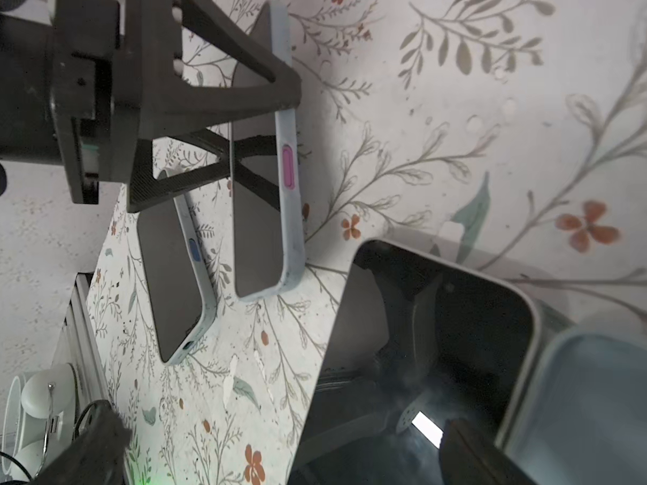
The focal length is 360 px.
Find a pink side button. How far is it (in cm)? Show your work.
Pixel: (285, 153)
Endpoints: (287, 146), (289, 188)
Apparent size = √((289 − 287)² + (188 − 146)²) = 42 px
Physical size ≈ 2.0 cm
Depth = focal length × physical size ÷ apparent size = 360 × 2.0 ÷ 42 = 17.1 cm
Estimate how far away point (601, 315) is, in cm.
10.1
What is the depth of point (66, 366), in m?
0.436
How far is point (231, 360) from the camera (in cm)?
22.4
